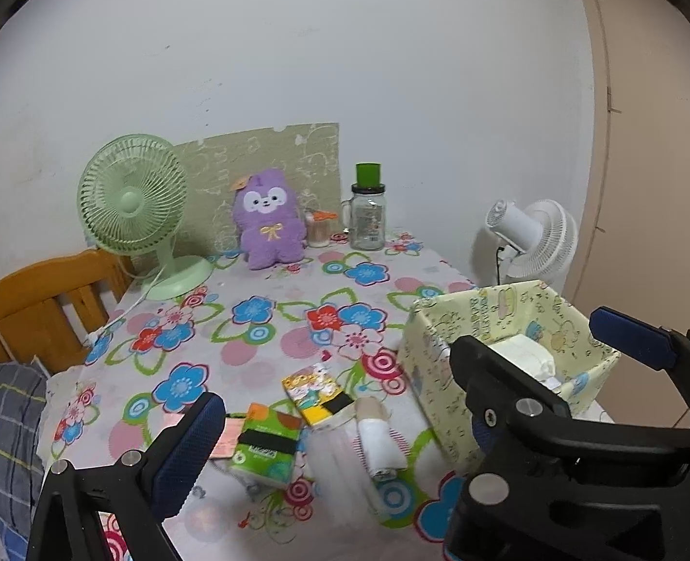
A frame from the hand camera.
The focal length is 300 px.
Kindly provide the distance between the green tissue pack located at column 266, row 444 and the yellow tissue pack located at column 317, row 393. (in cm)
roughly 7.9 centimeters

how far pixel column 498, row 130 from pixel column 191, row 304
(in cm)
Around 93.9 centimeters.

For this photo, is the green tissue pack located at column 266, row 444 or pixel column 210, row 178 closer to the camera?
The closer one is the green tissue pack located at column 266, row 444.

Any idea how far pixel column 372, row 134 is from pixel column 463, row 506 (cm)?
roughly 75.8 centimeters

